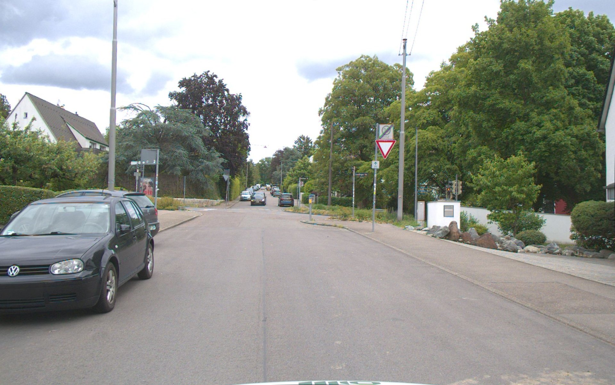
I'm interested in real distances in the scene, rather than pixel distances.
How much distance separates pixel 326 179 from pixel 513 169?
34.8 metres

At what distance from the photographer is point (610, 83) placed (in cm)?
2343

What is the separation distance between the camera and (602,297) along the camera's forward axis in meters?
7.88

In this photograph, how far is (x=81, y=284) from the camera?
19.3ft

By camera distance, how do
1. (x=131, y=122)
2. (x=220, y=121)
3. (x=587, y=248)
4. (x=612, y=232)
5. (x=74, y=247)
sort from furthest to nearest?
(x=220, y=121)
(x=131, y=122)
(x=587, y=248)
(x=612, y=232)
(x=74, y=247)

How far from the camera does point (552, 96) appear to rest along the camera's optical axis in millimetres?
28905

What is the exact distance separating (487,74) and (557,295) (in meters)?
25.0

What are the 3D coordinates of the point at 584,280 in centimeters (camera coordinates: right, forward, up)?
(498, 946, -159)

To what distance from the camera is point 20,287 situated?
18.7ft

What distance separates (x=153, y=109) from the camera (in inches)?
2184

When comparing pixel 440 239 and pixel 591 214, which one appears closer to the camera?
pixel 440 239

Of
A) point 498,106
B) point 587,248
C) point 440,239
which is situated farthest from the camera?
point 498,106

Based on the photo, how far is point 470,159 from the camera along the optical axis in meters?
30.9

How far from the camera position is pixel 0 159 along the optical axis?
22935 mm

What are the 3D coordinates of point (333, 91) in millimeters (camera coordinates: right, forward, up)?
(2433, 59089, 10635)

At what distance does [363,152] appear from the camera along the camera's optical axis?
2178 inches

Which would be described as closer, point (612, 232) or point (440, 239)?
point (440, 239)

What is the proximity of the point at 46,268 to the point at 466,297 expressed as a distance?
5853 millimetres

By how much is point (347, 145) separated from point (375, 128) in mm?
5021

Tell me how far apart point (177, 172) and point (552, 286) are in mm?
47508

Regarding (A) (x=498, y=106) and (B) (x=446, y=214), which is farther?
(A) (x=498, y=106)

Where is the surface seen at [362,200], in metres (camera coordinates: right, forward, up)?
(5.49, 56.53, -1.09)

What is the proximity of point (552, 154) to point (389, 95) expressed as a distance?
1177 inches
